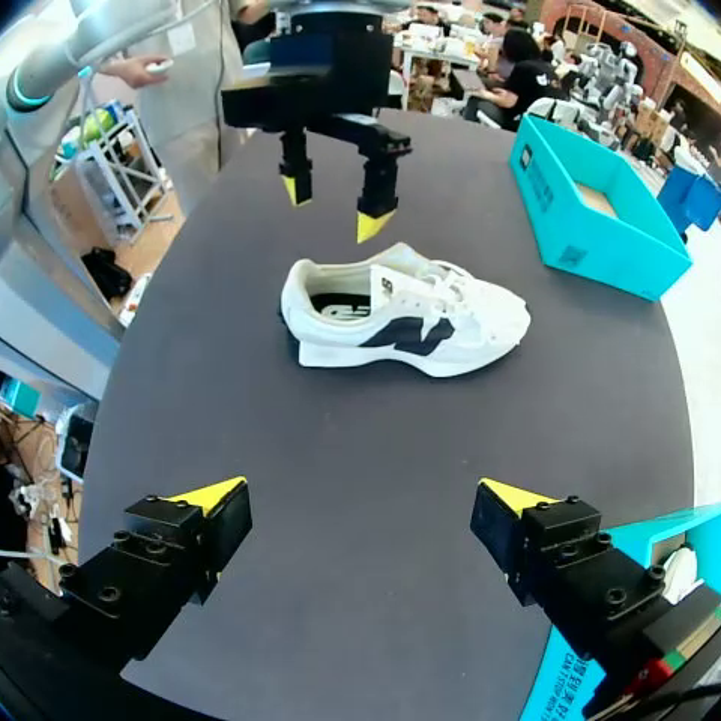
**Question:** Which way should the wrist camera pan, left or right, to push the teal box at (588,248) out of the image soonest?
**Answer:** Left.

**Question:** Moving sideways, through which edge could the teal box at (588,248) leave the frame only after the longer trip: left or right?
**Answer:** Left.

